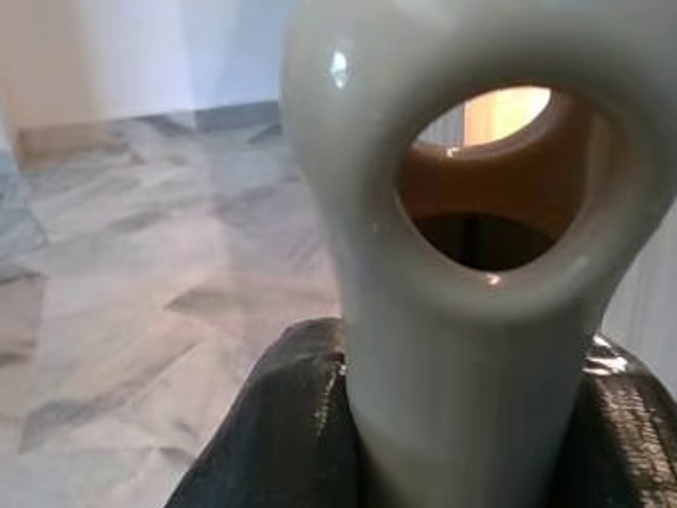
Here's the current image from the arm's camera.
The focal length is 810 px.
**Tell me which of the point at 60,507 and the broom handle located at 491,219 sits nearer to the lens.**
The broom handle located at 491,219 is closer to the camera.

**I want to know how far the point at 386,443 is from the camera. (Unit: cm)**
Estimated at 7cm.

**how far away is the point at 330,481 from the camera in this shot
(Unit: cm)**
Looks like 6cm.

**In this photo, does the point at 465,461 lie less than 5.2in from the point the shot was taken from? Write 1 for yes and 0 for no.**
1

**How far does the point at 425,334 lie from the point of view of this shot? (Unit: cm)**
The depth is 6cm.

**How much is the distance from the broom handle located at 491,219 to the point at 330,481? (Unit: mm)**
Roughly 25mm in a straight line.

